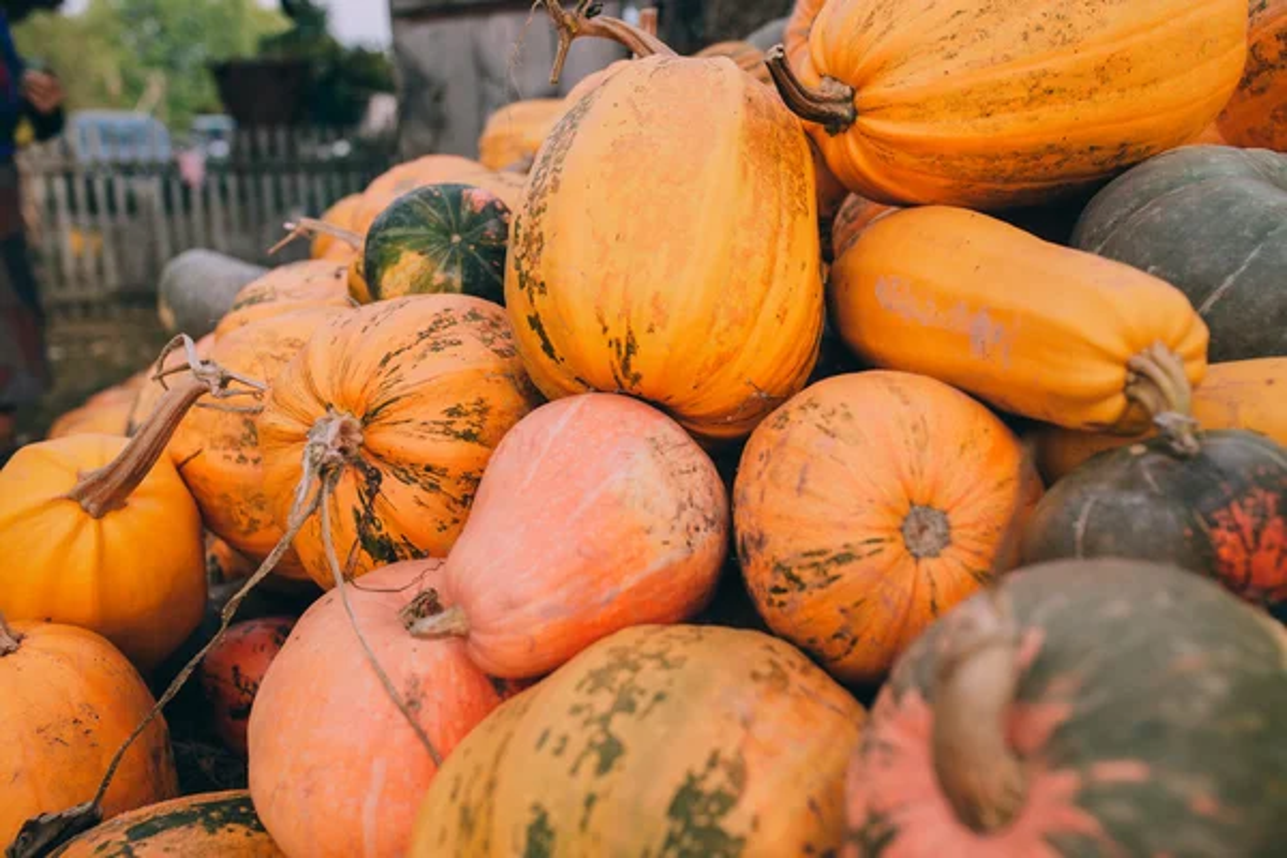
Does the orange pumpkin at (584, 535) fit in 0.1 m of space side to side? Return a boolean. False
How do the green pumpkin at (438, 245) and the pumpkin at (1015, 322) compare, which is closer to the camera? The pumpkin
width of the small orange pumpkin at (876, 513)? 0.255 m
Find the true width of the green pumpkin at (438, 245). 0.179 m
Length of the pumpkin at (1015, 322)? 0.330 m
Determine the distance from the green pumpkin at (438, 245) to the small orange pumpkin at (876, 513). 0.746 m
